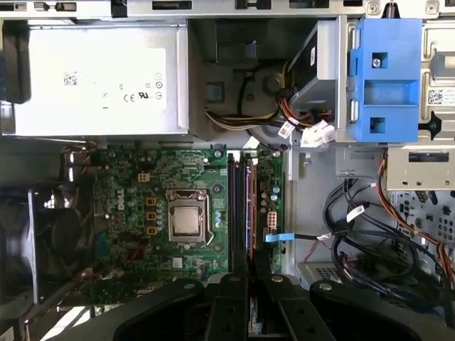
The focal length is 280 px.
Would a person carrying the CPU socket over to the white printed label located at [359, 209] have to move it toward the right or the left side of the photo?
(A) right
(B) left
(A) right
At a 0.07 metres opening, is the CPU socket narrow enough for the gripper fingers?
(A) Yes
(B) No
(A) Yes
